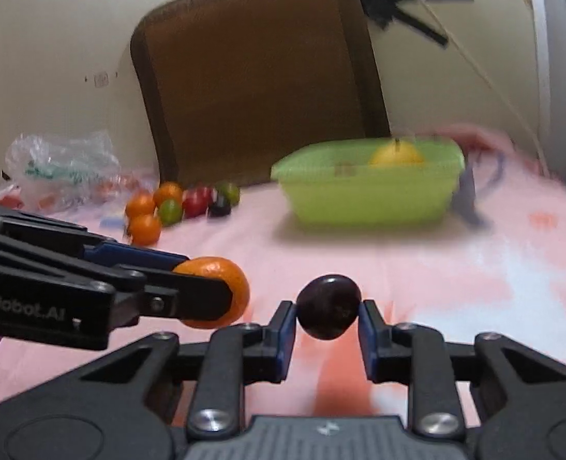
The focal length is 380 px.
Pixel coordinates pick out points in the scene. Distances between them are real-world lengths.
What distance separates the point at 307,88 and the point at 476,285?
0.415 m

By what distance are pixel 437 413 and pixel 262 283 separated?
0.213 meters

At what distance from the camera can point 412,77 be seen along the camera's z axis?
1.705 ft

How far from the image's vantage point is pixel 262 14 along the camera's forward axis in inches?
20.15

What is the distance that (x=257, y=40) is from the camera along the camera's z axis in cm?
52.9

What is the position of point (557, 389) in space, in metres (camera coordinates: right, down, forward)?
(0.049, 0.030, 0.053)

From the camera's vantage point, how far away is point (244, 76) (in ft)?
1.819

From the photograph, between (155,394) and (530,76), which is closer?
(155,394)

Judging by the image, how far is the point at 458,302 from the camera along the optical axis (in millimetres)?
203

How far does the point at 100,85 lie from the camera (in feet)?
2.064

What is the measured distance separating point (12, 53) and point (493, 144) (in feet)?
3.173

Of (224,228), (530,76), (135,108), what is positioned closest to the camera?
(224,228)

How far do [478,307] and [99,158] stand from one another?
640mm

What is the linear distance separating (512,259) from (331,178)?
153 millimetres

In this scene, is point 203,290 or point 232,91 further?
point 232,91

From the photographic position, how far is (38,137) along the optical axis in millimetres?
562

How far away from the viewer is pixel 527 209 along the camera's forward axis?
300mm

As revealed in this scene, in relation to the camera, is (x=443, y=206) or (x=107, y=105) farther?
(x=107, y=105)

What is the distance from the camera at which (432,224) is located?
311 mm

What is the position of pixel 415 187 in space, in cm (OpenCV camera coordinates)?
(10.4, -3.4, 29.0)

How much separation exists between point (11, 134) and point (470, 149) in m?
0.938

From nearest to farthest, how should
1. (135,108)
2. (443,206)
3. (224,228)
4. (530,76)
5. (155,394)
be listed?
(155,394)
(443,206)
(224,228)
(530,76)
(135,108)

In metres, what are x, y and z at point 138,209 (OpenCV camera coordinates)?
(-0.170, -0.023, 0.431)
